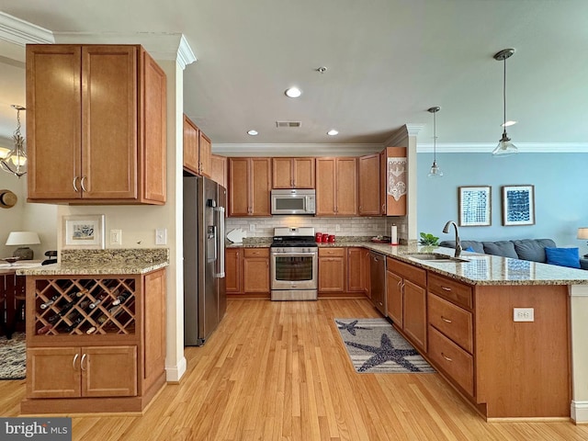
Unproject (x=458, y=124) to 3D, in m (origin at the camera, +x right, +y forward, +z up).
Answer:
(2.40, 4.02, 1.40)

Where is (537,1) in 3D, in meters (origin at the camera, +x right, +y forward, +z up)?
(1.55, 1.76, 1.40)

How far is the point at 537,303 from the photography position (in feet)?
5.58

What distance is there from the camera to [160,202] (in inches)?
80.8

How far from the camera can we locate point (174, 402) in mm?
1884

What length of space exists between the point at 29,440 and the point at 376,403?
81.1 inches

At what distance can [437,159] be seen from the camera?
518 centimetres

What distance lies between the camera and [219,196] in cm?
329

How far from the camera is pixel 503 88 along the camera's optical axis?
2848 mm

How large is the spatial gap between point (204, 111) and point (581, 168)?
6.67m

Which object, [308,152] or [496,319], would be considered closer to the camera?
[496,319]

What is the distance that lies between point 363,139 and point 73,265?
13.7ft

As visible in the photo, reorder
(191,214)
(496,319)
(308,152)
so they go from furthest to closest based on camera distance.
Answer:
(308,152) > (191,214) > (496,319)

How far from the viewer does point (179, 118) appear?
2.21m

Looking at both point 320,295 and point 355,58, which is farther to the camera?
point 320,295

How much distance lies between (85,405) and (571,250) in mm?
6621

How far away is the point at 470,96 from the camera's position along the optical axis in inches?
121

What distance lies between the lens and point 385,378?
7.16ft

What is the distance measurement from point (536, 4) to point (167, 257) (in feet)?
10.0

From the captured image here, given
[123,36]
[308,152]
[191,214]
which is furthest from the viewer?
[308,152]

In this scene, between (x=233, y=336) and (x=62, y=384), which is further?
(x=233, y=336)

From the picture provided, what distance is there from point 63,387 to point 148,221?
1.17 m

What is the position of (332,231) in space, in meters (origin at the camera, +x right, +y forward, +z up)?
(0.70, 5.08, -0.19)
